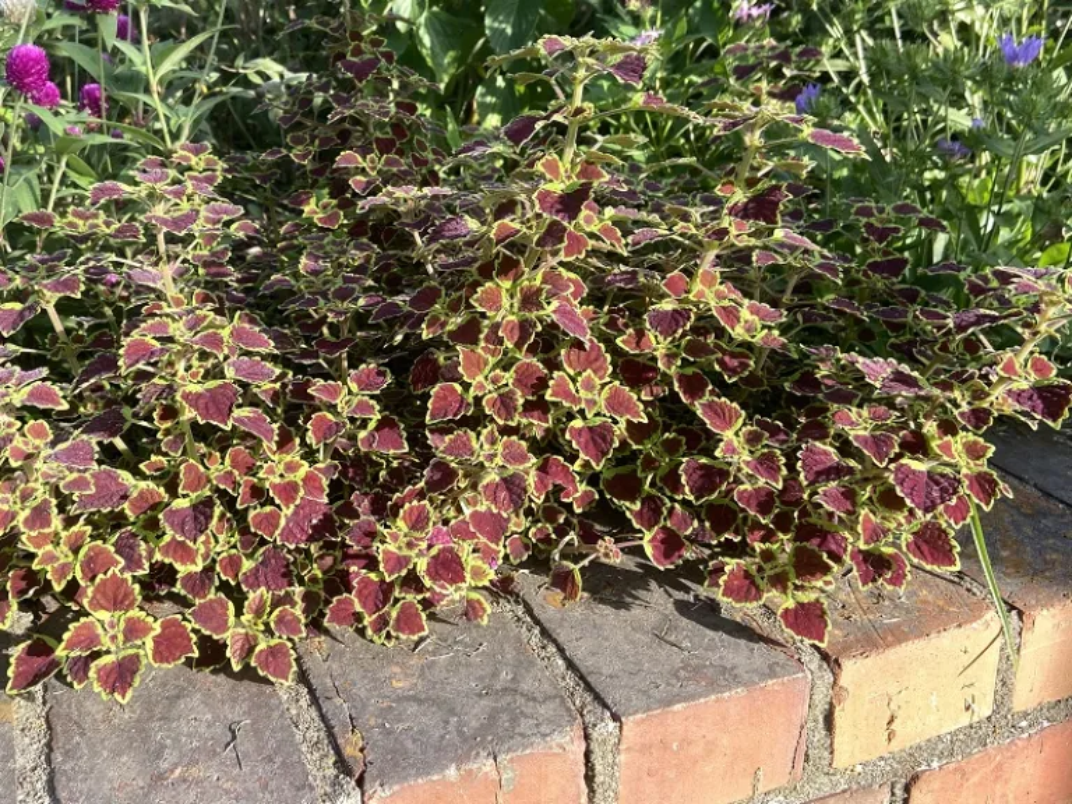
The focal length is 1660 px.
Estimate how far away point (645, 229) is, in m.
0.774
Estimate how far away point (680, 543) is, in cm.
78.0
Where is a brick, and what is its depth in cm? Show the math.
Location: (450, 718)
Edges: (310, 681), (584, 754)
Size in pixels = √((584 − 310)² + (754 − 681)²) = 284 px
Real size ≈ 11.9 cm
Depth = focal length × real size / size in pixels = 1660 × 11.9 / 284 = 69.6 cm
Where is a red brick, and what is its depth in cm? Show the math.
Location: (713, 747)
Edges: (621, 773), (803, 715)
Size in pixels = √((803 − 621)² + (773 − 715)²) = 191 px
Real size ≈ 8.3 cm
Depth = focal length × real size / size in pixels = 1660 × 8.3 / 191 = 72.1 cm
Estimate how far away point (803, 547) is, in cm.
76.0
